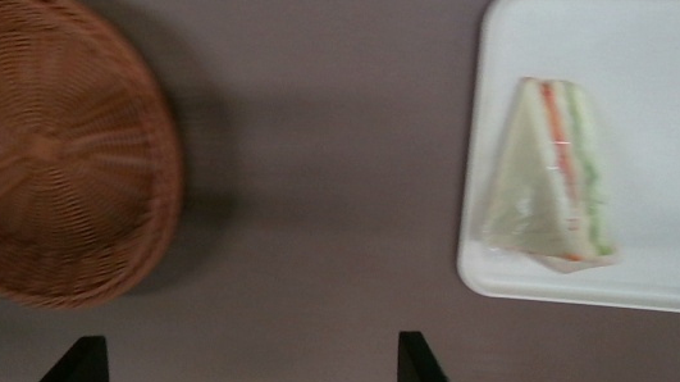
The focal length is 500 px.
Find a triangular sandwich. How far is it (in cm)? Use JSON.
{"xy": [548, 178], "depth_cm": 42.1}
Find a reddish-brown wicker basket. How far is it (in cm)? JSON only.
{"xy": [31, 139], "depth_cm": 46.7}
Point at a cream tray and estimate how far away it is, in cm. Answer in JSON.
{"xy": [678, 63], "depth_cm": 38.4}
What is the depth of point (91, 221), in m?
0.482
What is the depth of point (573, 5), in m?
0.383
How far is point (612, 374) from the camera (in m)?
0.466
